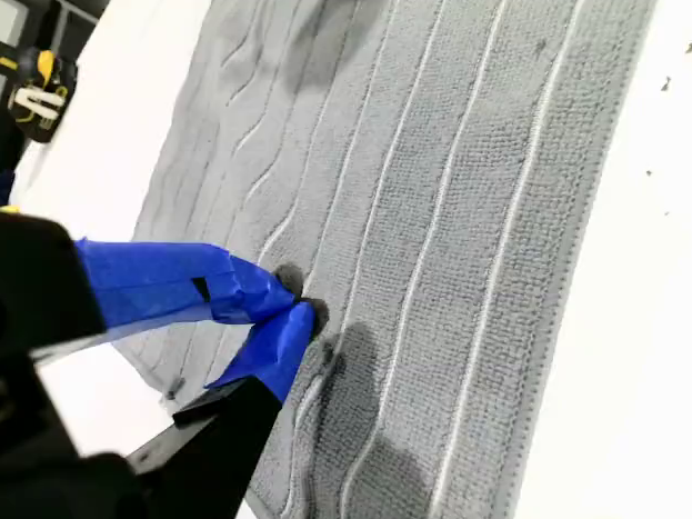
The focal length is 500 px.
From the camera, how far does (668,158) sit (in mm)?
88

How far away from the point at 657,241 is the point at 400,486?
0.238ft

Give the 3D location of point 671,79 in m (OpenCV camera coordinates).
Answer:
(0.058, -0.032, 0.090)

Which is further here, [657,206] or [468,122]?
[468,122]

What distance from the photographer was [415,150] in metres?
0.134

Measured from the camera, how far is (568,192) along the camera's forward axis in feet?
0.328

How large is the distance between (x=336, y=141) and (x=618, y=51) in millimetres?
84

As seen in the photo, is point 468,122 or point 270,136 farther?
point 270,136

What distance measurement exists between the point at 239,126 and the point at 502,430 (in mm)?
168

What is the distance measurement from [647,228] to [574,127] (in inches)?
1.02

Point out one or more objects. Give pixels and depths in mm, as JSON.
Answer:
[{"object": "towel", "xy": [455, 213], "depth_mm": 121}]

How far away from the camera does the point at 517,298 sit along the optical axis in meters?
0.103

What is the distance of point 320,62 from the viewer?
0.178 metres

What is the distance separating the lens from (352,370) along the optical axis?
0.131m

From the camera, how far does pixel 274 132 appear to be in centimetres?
19.2

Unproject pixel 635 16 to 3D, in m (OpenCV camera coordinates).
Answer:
(0.056, -0.047, 0.097)

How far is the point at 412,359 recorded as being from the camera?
0.388 feet

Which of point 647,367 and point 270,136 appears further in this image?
point 270,136
